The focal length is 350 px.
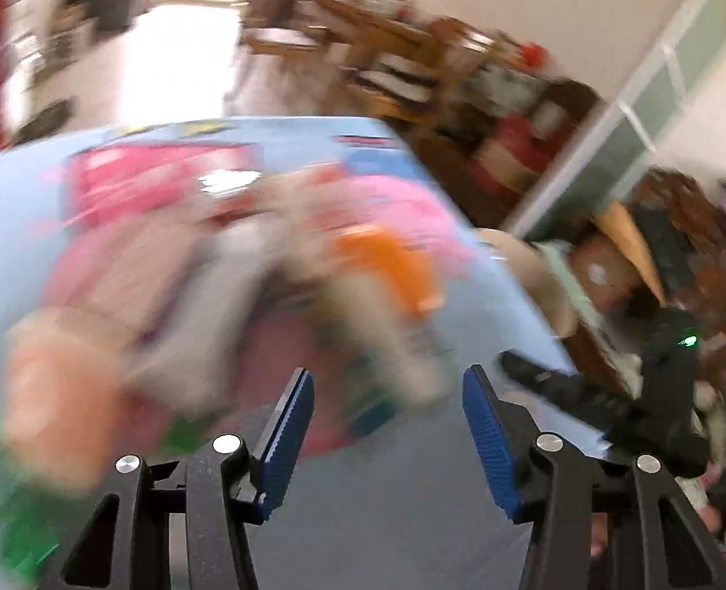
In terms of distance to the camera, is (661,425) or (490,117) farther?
(490,117)

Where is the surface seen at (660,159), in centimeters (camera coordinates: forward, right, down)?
(117.1, 146.1, -67.9)

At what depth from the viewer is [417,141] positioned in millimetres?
1698

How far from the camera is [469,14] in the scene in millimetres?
1847

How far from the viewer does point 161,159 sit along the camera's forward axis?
0.990 feet

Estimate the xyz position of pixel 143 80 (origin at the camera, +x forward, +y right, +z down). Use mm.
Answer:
(1686, -1513, -1425)

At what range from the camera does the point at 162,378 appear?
0.486 feet

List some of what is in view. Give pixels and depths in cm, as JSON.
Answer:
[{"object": "blue cartoon-pig cloth", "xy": [386, 573], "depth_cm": 17.1}]

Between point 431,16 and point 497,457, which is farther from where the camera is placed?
point 431,16

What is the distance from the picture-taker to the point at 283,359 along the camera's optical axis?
237 millimetres

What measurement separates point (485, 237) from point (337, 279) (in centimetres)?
40.6

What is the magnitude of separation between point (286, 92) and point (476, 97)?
4.375ft

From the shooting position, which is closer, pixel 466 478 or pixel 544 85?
pixel 466 478

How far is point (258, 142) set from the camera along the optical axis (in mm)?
380

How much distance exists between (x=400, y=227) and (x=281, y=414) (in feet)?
1.035

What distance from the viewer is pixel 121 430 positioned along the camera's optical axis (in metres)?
0.159

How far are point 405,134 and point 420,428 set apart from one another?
227.5 cm

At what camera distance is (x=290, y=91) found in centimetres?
221.2
